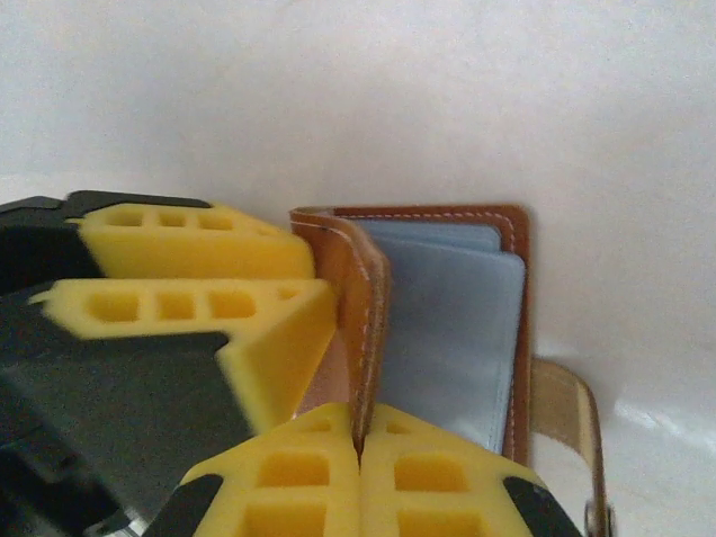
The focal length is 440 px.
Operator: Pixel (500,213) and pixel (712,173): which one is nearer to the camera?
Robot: pixel (712,173)
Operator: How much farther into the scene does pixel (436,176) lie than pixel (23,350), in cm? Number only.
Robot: 4.6
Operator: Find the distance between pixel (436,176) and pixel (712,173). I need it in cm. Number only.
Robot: 6.0
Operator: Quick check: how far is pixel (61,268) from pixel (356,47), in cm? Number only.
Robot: 10.0
